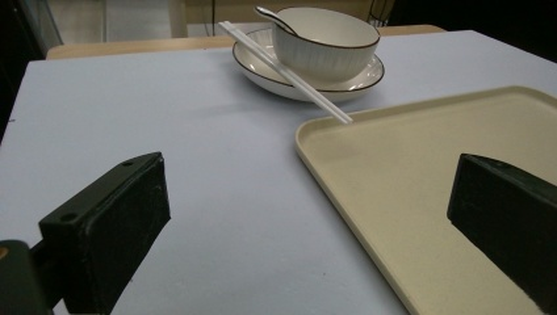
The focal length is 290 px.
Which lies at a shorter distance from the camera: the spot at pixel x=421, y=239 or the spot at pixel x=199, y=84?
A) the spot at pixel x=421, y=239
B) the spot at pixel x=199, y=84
A
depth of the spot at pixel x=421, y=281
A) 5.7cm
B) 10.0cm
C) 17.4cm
C
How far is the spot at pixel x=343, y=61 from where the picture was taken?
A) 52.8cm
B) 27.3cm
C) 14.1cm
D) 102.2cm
B
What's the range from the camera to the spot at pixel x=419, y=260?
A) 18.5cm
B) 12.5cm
A
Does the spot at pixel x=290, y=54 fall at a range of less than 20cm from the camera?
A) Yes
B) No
B
